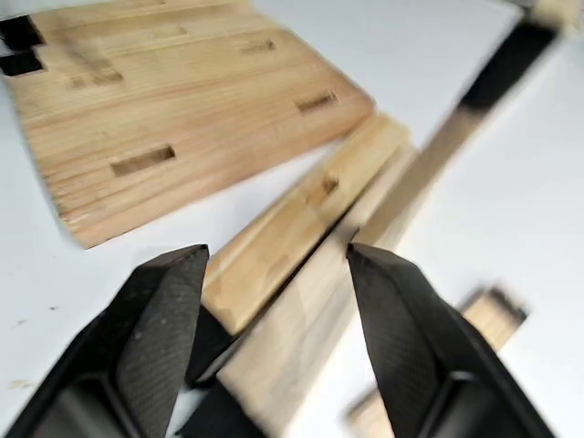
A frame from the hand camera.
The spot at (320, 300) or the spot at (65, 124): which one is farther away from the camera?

spot at (65, 124)

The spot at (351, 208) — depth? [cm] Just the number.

17.0

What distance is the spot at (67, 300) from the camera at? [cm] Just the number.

12.9

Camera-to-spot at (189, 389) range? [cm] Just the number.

11.4

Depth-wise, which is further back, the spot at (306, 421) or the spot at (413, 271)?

spot at (306, 421)

